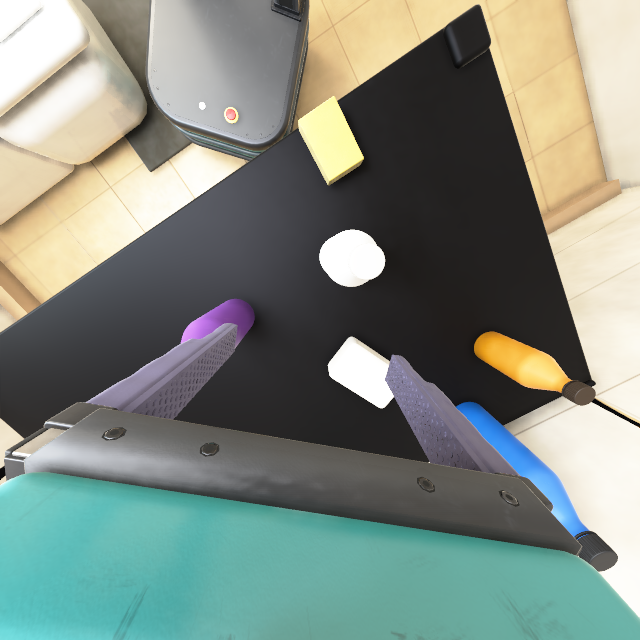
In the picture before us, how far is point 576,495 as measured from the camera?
391 millimetres

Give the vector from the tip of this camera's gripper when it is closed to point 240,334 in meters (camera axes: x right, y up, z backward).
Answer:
(-0.109, 0.007, -0.149)

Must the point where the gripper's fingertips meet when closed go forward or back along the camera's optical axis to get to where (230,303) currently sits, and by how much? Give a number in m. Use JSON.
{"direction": "forward", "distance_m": 0.193}

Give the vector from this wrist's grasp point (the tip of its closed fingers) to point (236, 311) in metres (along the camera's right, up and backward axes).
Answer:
(-0.122, 0.041, -0.170)

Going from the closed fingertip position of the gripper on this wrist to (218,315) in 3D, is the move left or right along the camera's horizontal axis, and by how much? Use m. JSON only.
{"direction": "left", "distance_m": 0.130}

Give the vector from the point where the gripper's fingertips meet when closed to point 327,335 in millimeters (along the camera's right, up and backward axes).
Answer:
(20, -2, -263)

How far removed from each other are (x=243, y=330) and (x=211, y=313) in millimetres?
55

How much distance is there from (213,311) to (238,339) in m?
0.05

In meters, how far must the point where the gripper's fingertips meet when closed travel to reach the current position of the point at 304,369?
0.29

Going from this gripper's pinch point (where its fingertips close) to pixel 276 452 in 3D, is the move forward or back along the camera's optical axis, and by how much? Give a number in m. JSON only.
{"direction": "back", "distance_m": 0.139}

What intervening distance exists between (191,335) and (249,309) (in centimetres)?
15.1

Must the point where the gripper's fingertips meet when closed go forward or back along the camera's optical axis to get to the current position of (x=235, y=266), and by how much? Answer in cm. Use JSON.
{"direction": "forward", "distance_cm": 22.2}

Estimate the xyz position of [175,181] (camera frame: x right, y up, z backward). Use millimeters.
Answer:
(-675, 647, -1153)

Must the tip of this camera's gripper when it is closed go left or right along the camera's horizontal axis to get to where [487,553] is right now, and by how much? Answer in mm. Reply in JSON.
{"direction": "right", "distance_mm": 41}

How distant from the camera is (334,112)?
1.144 ft

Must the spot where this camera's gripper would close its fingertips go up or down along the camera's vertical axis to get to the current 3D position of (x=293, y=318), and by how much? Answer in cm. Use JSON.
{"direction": "up", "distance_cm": 3.0}

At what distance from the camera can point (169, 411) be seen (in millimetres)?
114

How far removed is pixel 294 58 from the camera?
835 mm

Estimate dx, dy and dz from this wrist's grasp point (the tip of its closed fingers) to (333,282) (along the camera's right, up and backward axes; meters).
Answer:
(0.030, 0.095, -0.237)

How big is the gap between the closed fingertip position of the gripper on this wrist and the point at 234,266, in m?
0.29
